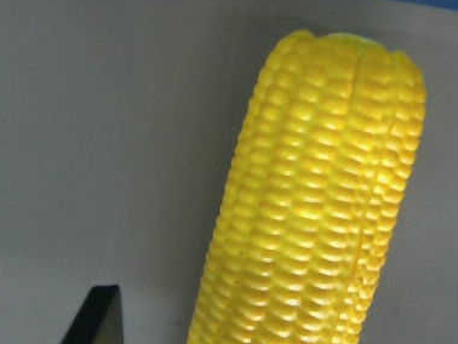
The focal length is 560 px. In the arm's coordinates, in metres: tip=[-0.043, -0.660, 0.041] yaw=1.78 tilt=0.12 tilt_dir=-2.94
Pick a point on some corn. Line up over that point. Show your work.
Corn: at (331, 130)
Spot straight below the gripper: (287, 296)
Gap right in the picture ≈ 0.010 m
Gap up in the picture ≈ 0.048 m
Picture right, in the arm's axes = (cos(yaw), sin(yaw)) = (cos(1.78), sin(1.78)) = (-0.208, 0.978)
Picture up, in the arm's axes = (-sin(yaw), cos(yaw)) = (-0.978, -0.208)
Move = gap right × picture right + gap up × picture up = 0.010 × (-0.208, 0.978) + 0.048 × (-0.978, -0.208) = (-0.049, 0.000) m
Goal = tip + move = (-0.043, -0.660) + (-0.049, 0.000) = (-0.092, -0.660) m
Length of the move = √((-0.049)² + 0.000²) = 0.049 m
Already lined up (within 0.02 m)? 0.049 ≥ 0.02, so no
